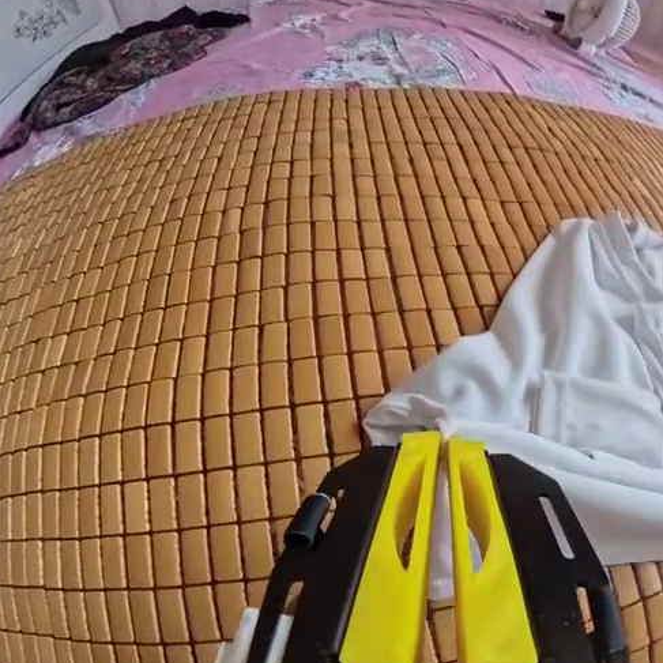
How far off is the spot at pixel (565, 159) from whoever took this picture? I need it in centimetres. Round it. Number only.
53
Compute the norm of the vector from the spot at pixel (471, 418) to the spot at pixel (192, 660). I need it in centimetres. Round it. Number only.
30
Is the spot at pixel (390, 173) less than 30 cm out from the lens?
No
Is the spot at pixel (192, 660) nearer the camera than the spot at pixel (561, 232) is?
Yes
Which is closest to the camera between the spot at pixel (271, 113) and the spot at pixel (471, 418)?
spot at pixel (471, 418)
Depth reading at the spot at pixel (195, 338)? I need it in centimetres. Round it. Number only.
39
Tell me the distance between the spot at pixel (195, 338) and the spot at pixel (390, 173). I need it in centimetres. Round it. Number only.
32
